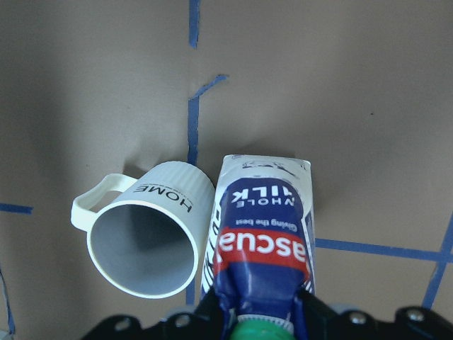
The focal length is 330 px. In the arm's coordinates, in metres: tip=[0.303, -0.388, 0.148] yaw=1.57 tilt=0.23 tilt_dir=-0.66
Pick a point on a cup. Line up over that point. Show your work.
Cup: at (146, 237)
Spot straight below the gripper: (264, 184)
Gap right in the image ≈ -0.103 m
Gap up in the image ≈ -0.040 m
Image right, in the arm's axes = (cos(yaw), sin(yaw)) = (cos(1.57), sin(1.57)) = (0.001, 1.000)
Image up, in the arm's axes = (-sin(yaw), cos(yaw)) = (-1.000, 0.001)
Move = gap right × image right + gap up × image up = -0.103 × (0.001, 1.000) + (-0.040) × (-1.000, 0.001) = (0.040, -0.103) m
Target = tip + move = (0.303, -0.388) + (0.040, -0.103) = (0.343, -0.491) m
Distance to move = √(0.040² + (-0.103)²) = 0.110 m
Lined up to begin with (within 0.02 m)? 0.110 ≥ 0.02, so no
